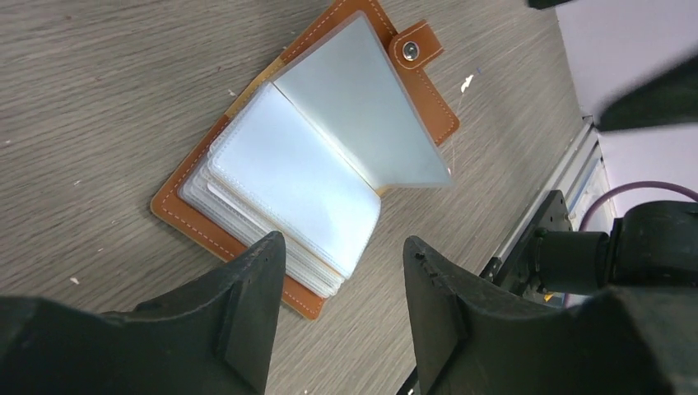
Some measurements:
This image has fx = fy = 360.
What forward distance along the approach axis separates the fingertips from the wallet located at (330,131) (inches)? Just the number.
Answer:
2.4
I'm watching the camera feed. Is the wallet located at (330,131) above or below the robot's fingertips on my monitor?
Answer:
Above
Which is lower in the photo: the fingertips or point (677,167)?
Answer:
The fingertips
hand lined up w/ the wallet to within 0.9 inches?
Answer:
Yep
